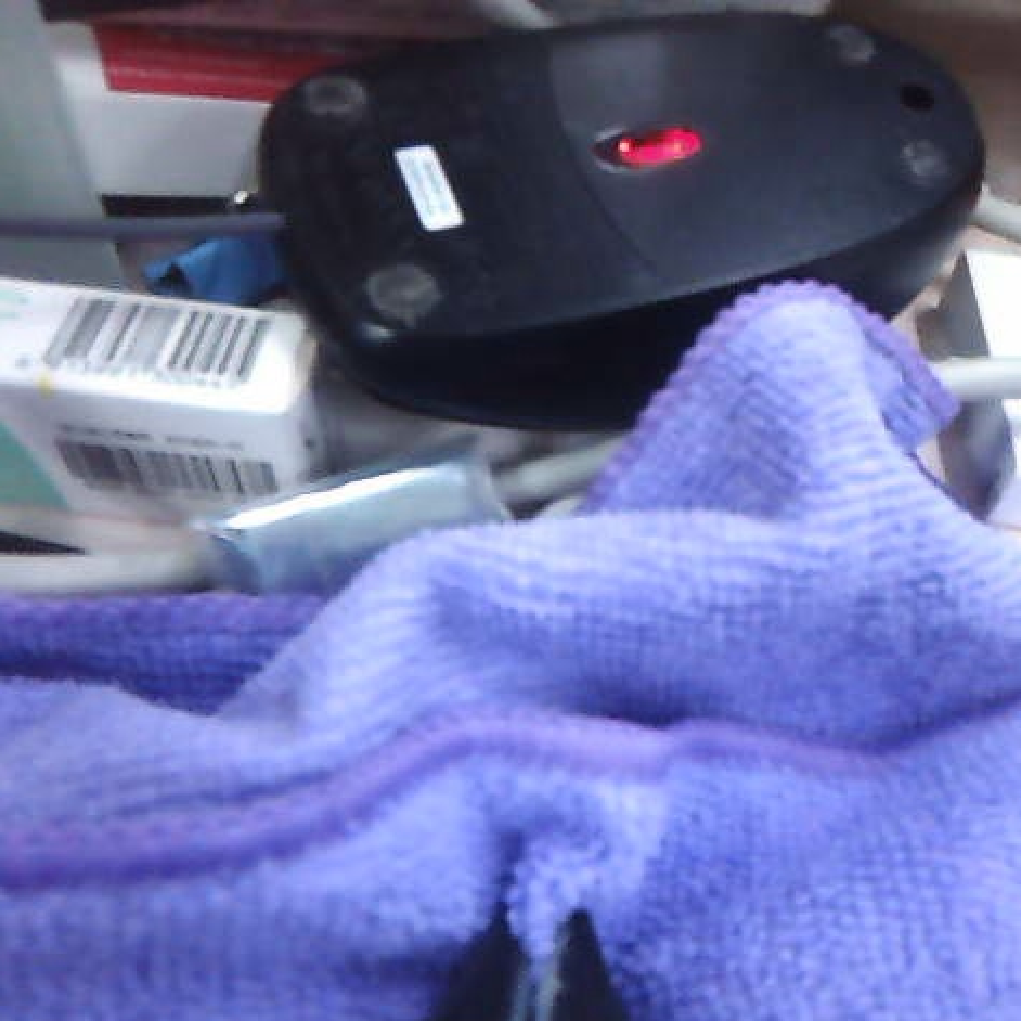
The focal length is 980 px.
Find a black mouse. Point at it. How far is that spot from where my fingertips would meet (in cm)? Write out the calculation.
Where the fingertips would meet: pixel (544, 917), depth ≈ 9.5 cm
Black mouse: pixel (623, 183), depth ≈ 13.7 cm
Ahead = object depth - fingertip depth = 13.7 - 9.5 = 4.2 cm
Right of the fingertips ≈ 0.7 cm
Down from the fingertips ≈ -8.5 cm
Straight-line distance = √(ahead² + right² + down²) = √(4.2² + 0.7² + (-8.5)²) = 9.5 cm
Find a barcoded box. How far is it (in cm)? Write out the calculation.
Location: (113, 391)
Opposite edges: (109, 516), (132, 296)
Apparent size = √((132 - 109)² + (516 - 296)²) = 221 px
Physical size ≈ 3.0 cm
Depth = focal length × physical size / apparent size = 980 × 3.0 / 221 = 13.3 cm
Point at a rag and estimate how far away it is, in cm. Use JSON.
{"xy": [644, 718], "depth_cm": 10.7}
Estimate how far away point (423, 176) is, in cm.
13.2
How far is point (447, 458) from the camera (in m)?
0.138
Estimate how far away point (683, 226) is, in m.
0.136
